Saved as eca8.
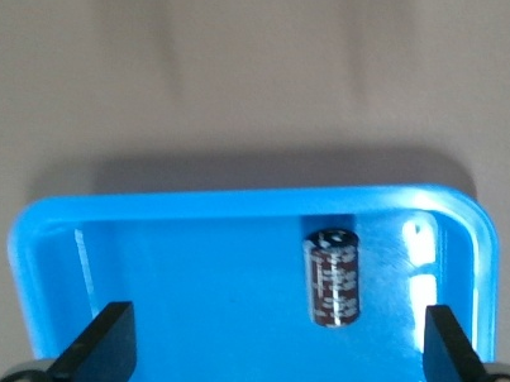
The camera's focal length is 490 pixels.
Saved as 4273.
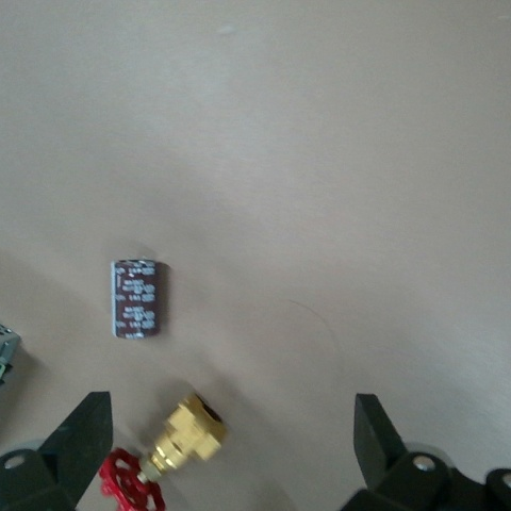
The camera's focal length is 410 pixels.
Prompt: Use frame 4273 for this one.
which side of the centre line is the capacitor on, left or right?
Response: left

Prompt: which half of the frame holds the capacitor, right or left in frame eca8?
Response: right

